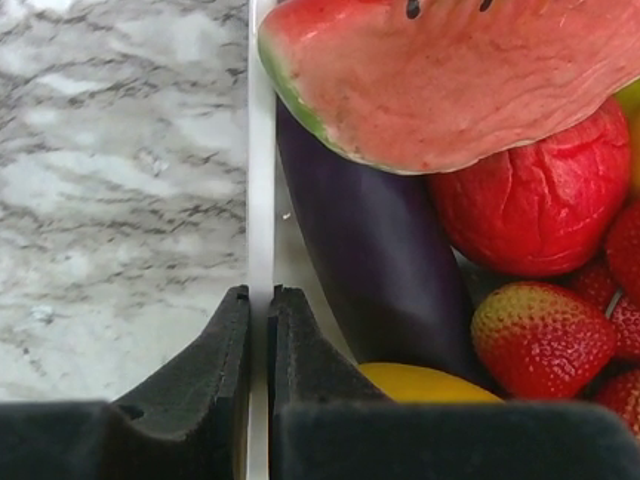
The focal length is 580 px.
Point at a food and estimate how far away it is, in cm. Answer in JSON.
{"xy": [529, 211], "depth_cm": 15.5}
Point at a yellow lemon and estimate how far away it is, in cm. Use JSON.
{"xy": [406, 384], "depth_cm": 14.4}
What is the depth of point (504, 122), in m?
0.132
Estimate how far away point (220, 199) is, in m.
0.213
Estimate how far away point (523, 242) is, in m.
0.159
